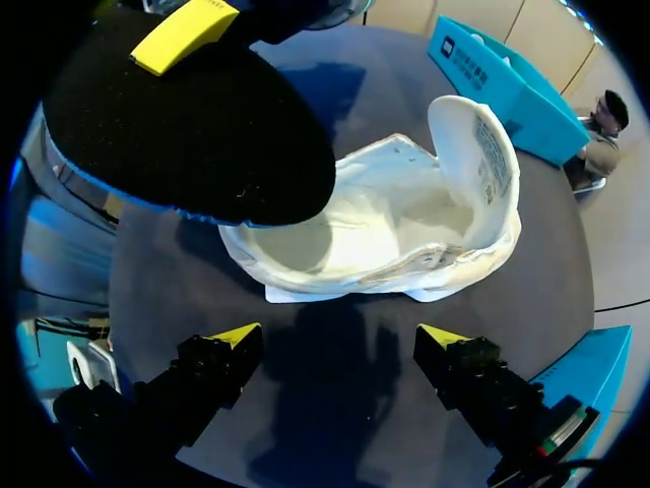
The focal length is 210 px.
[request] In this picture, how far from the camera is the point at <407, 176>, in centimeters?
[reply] 14.7 cm.
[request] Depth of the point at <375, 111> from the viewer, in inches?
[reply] 10.7 in.
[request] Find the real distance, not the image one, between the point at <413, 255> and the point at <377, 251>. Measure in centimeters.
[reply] 8.7 cm.
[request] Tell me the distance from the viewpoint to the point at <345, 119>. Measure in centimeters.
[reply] 26.5 cm.
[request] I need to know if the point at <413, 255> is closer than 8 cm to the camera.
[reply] No.
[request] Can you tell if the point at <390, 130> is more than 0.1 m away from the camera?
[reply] Yes.
